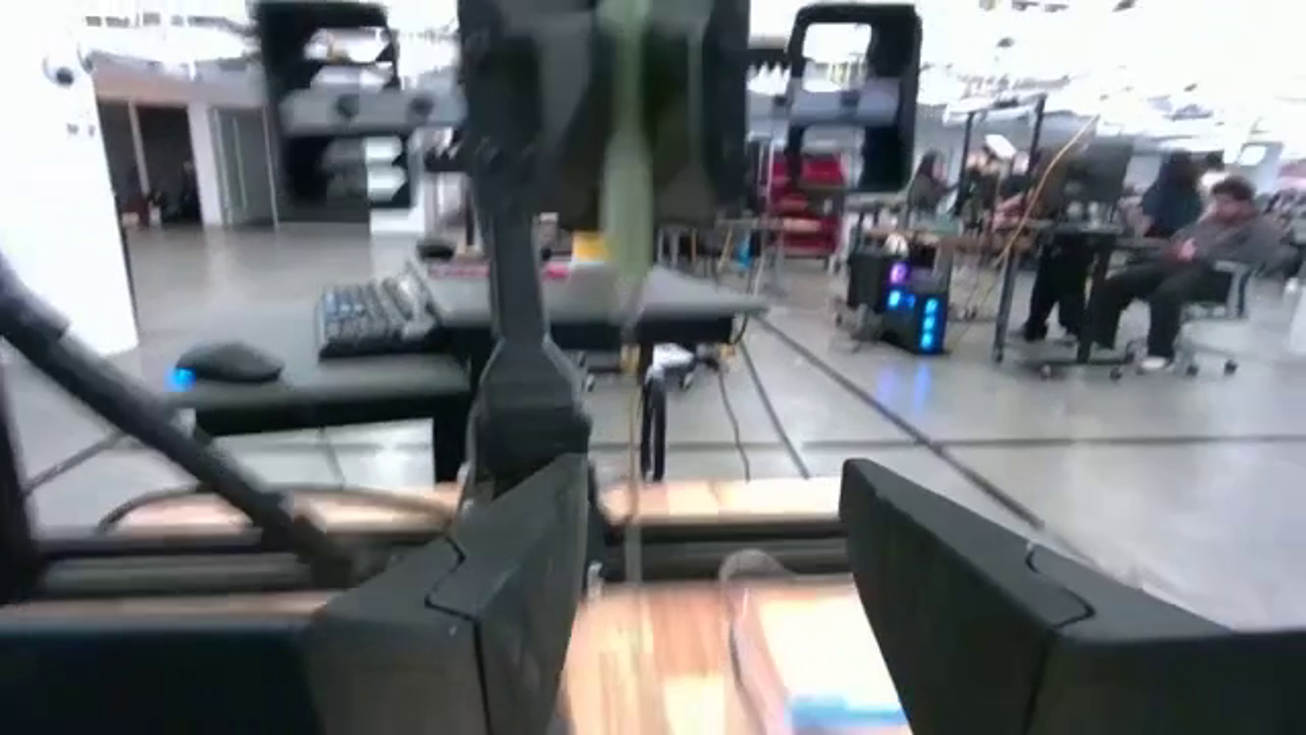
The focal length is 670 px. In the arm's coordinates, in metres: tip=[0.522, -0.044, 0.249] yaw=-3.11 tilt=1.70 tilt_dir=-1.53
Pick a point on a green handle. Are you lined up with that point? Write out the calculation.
Green handle: pixel (627, 180)
Where the gripper would land, going straight down: below the picture
Error right in the picture ≈ -0.019 m
Error up in the picture ≈ 0.044 m
Picture right, in the arm's axes = (cos(yaw), sin(yaw)) = (cos(-3.11), sin(-3.11)) = (-1.000, -0.032)
Picture up, in the arm's axes = (-sin(yaw), cos(yaw)) = (0.032, -1.000)
Move = error right * picture right + error up * picture up = -0.019 * (-1.000, -0.032) + 0.044 * (0.032, -1.000) = (0.020, -0.043) m
Target = tip + move = (0.522, -0.044) + (0.020, -0.043) = (0.542, -0.087) m
Length of the move = sqrt(0.020^2 + (-0.043)^2) = 0.047 m
Lined up (within 0.02 m)? 0.047 >= 0.02, so no
